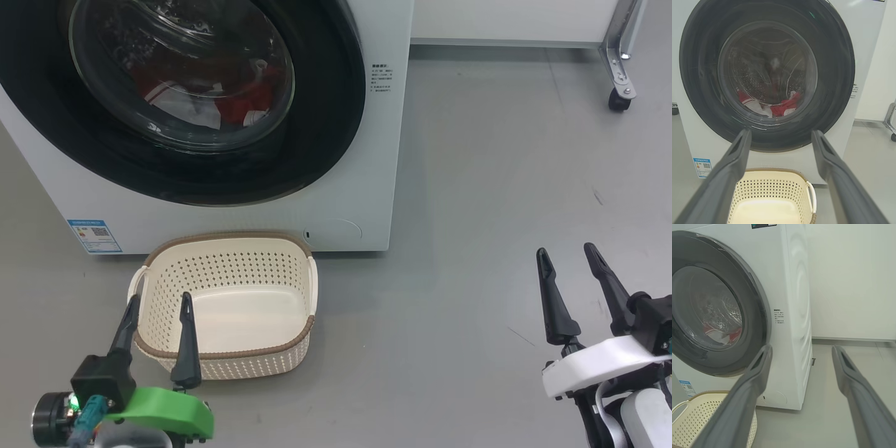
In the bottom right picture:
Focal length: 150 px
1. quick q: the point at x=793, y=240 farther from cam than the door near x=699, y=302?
no
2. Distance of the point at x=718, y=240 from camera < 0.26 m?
no
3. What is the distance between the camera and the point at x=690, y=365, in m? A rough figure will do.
around 0.62 m
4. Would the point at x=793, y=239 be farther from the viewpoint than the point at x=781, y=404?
no
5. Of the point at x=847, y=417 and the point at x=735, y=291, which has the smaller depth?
the point at x=735, y=291
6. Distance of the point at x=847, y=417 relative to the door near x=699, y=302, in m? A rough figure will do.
around 0.76 m
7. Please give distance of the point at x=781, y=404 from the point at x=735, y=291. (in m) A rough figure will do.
around 0.49 m
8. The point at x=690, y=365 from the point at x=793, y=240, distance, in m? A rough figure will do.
around 0.58 m
